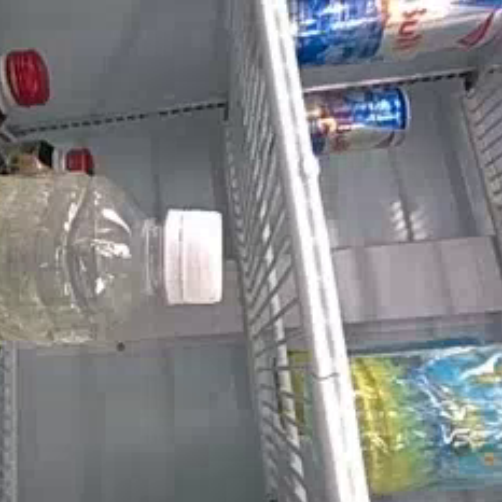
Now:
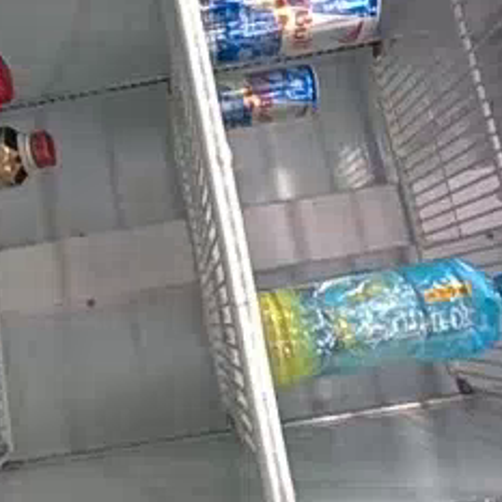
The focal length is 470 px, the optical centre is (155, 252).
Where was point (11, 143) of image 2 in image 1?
[46, 159]
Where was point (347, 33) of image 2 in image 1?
[468, 32]
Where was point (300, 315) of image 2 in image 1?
[402, 397]
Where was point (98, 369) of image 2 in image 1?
[121, 426]
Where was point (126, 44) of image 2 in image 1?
[182, 59]
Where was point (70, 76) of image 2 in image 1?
[117, 94]
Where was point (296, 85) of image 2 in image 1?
[382, 108]
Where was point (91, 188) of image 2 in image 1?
hidden
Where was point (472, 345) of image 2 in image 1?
out of view
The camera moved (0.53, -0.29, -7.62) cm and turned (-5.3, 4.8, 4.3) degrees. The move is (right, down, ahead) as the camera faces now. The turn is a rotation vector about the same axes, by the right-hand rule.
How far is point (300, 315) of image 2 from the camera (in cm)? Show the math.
Same point in image 1: (402, 397)
Lens distortion: small
With the camera's turn undone = (402, 397) rotated by (5.3, -4.8, -4.3) degrees = (357, 330)
Disparity in x = 357 - 300 = 57 px
Pixels from centre = 357 - 155 = 202 px
Depth = (focal length × move right - pixels from centre × move ahead) / disparity = (470 × 0.53 - 202 × (-7.62)) / 57 = (249.1 - (-1539.24)) / 57 = 1788.34 / 57 = 31.4 cm
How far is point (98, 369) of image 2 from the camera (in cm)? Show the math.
Same point in image 1: (121, 426)
Lens distortion: small
With the camera's turn undone = (121, 426) rotated by (5.3, -4.8, -4.3) degrees = (94, 383)
Disparity in y = 383 - 369 = 14 px
Pixels from centre = 383 - 252 = 131 px
Depth = (focal length × move down - pixels from centre × move ahead) / disparity = (470 × (-0.29) - 131 × (-7.62)) / 14 = (-136.3 - (-998.22)) / 14 = 861.92 / 14 = 61.6 cm
